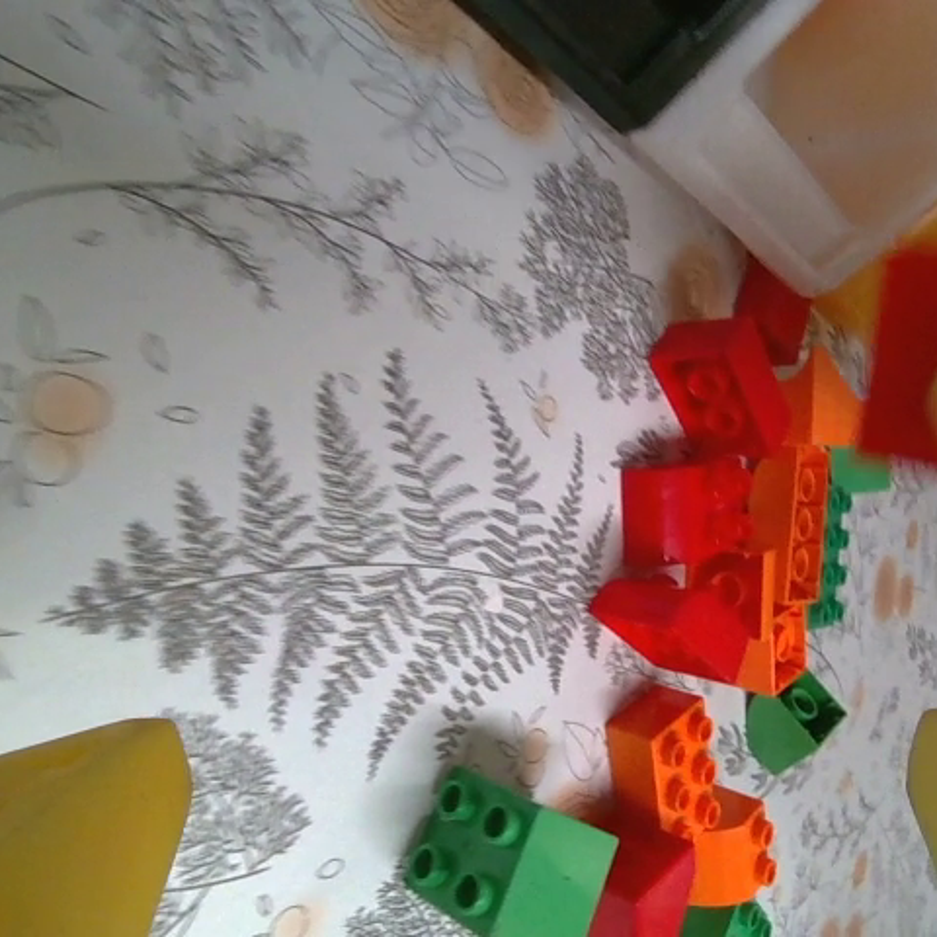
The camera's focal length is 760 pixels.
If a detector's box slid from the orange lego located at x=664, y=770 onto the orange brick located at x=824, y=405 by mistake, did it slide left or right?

right

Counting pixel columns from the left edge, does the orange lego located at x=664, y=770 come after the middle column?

yes

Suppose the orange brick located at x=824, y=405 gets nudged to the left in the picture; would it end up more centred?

yes

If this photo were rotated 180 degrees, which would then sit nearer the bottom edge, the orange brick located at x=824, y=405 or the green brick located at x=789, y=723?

the orange brick

